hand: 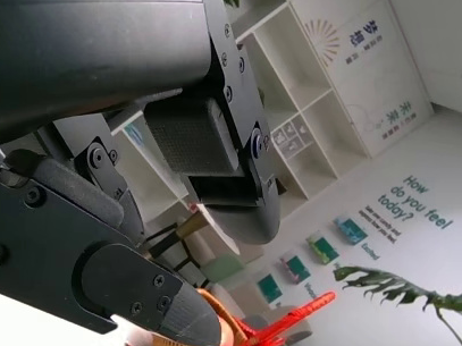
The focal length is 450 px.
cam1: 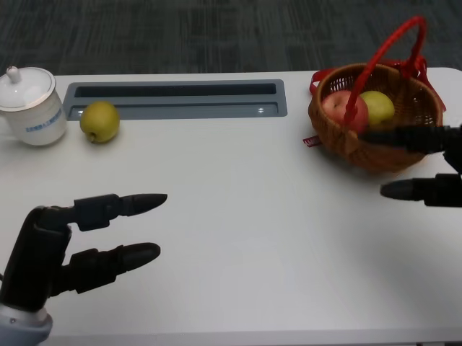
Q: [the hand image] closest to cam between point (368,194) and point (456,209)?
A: Point (456,209)
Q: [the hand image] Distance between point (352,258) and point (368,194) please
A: Approx. 68 centimeters
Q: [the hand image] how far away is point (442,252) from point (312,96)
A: Approx. 175 centimeters
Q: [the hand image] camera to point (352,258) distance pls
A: Approx. 348 centimeters
